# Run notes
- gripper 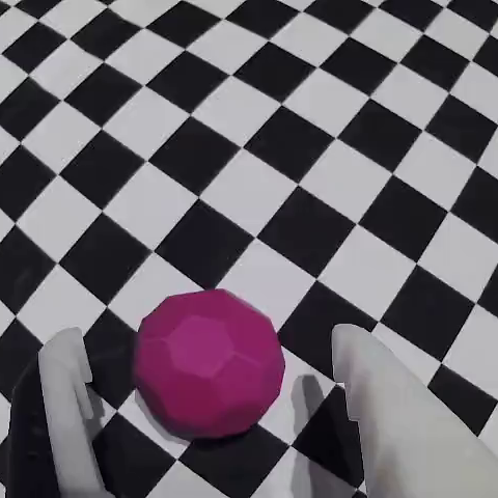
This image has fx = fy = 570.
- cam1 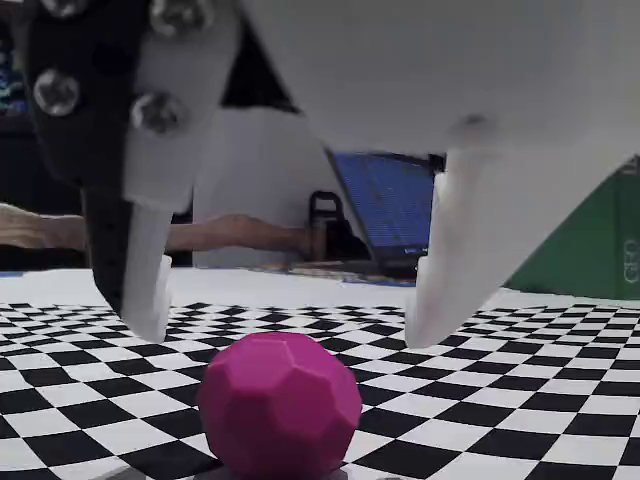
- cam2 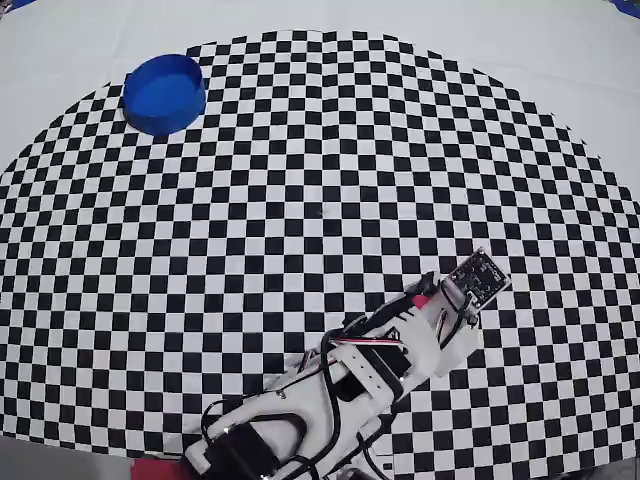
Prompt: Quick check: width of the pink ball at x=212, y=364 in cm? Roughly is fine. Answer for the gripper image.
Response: 3

